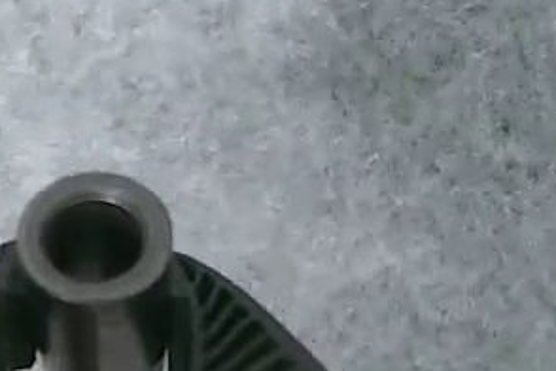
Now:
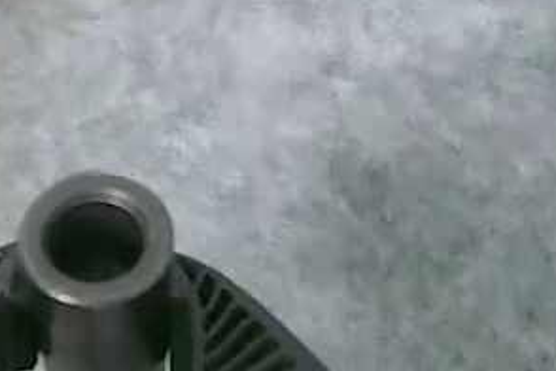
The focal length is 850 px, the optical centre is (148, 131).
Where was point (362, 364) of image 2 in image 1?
[342, 173]
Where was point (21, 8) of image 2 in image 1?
out of view
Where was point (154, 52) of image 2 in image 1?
out of view
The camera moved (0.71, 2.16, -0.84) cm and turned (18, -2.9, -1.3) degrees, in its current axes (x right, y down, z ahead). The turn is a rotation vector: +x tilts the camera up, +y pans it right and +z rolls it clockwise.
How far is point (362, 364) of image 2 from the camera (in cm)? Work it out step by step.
Same point in image 1: (342, 173)
Lens distortion: small
With the camera's turn undone = (342, 173) rotated by (-18, 2.9, 1.3) degrees = (399, 462)
Disparity in y = 462 - 364 = 98 px
Pixels from centre = 462 - 131 = 331 px
Depth = (focal length · move down - pixels from centre · move ahead) / disparity = (850 · 2.16 - 331 · (-0.84)) / 98 = (1836 - (-278.04)) / 98 = 2114.04 / 98 = 21.6 cm
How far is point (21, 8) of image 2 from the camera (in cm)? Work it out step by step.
Same point in image 1: out of view, so can't triangulate
Depth ≈ 27.3 cm
